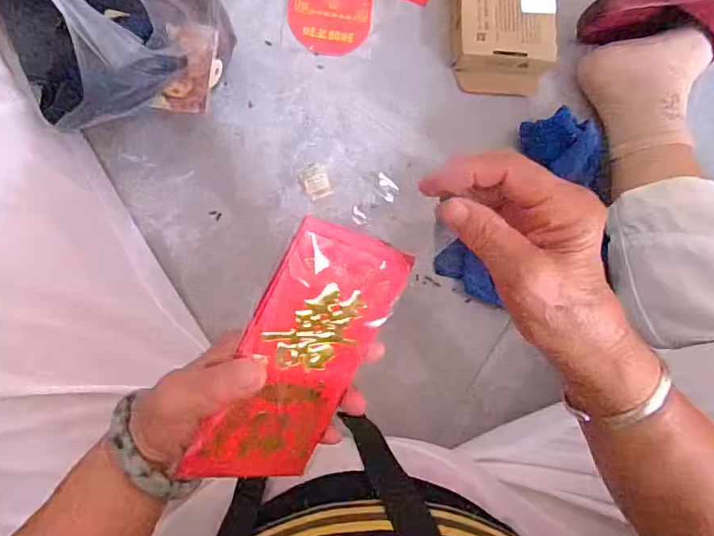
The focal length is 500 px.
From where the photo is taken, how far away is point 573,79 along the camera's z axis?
0.558 m

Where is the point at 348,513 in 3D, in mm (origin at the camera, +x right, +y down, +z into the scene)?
(-5, 155, 333)

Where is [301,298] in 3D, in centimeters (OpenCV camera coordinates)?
(-3.1, 1.7, 28.7)

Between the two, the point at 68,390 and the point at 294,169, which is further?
the point at 294,169

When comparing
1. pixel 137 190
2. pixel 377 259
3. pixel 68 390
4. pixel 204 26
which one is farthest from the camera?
pixel 137 190

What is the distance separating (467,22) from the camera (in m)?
0.520

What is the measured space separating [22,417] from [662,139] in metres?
0.627

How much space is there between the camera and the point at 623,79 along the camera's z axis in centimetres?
53.5

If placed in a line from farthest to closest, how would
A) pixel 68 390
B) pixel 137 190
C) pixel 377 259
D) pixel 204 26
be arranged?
pixel 137 190
pixel 204 26
pixel 68 390
pixel 377 259

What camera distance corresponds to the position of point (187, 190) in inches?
20.47

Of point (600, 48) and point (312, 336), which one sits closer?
point (312, 336)

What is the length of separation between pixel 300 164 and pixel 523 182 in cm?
32.9

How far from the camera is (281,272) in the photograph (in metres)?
0.271

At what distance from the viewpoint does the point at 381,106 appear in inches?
21.50

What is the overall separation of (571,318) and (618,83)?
40.8 cm

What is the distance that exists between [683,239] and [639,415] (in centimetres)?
25.6

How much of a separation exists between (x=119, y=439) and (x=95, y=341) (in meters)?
0.135

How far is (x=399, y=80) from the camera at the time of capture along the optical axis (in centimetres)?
54.6

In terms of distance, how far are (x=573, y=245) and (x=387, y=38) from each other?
0.392m

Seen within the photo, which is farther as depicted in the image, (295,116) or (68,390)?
(295,116)

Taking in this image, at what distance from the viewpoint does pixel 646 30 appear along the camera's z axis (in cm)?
52.9

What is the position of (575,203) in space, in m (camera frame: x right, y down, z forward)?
(0.109, -0.033, 0.247)

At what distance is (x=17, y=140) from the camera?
0.418 metres
